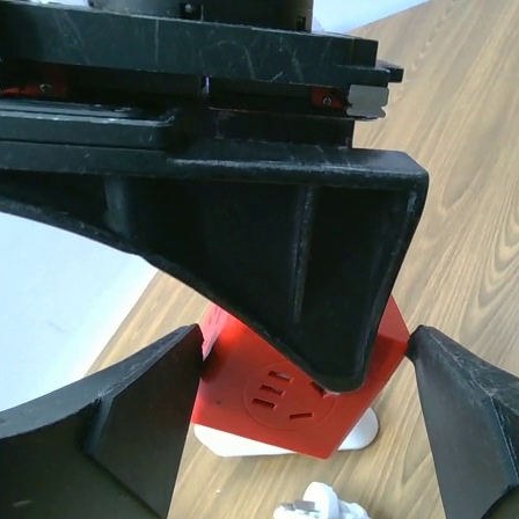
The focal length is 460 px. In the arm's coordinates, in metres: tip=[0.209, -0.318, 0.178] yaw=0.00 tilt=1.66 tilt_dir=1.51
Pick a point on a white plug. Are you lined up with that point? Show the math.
White plug: pixel (321, 505)
Going straight down, the gripper lands at: (492, 487)
Error right in the picture ~ -0.086 m
Error up in the picture ~ -0.002 m
Picture right, in the arm's axes = (cos(yaw), sin(yaw)) = (cos(0.00), sin(0.00)) = (1.000, 0.000)
Picture up, in the arm's axes = (-sin(yaw), cos(yaw)) = (0.000, 1.000)
Move = error right * picture right + error up * picture up = -0.086 * (1.000, 0.000) + (-0.002) * (0.000, 1.000) = (-0.086, -0.002) m
Goal = tip + move = (0.209, -0.318) + (-0.086, -0.002) = (0.123, -0.320) m
Length of the move = sqrt((-0.086)**2 + (-0.002)**2) = 0.086 m
Lined up (within 0.02 m)? 0.086 >= 0.02, so no
